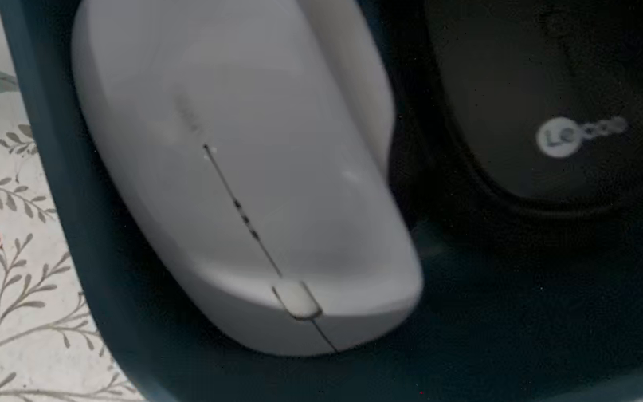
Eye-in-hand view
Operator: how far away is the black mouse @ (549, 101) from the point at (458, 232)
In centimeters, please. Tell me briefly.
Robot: Just about 4.2 cm.
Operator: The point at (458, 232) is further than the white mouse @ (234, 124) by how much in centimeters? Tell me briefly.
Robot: Depth difference is 7.0 cm.
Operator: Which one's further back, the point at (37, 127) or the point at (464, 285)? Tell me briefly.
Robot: The point at (464, 285) lies farther out.
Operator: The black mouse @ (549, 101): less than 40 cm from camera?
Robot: Yes
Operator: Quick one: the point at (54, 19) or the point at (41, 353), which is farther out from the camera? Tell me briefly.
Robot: Farther: the point at (41, 353)
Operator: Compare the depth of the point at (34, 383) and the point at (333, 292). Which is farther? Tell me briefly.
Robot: The farther one is the point at (34, 383).
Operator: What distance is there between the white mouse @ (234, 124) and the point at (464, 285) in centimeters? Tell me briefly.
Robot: About 10.1 cm apart.
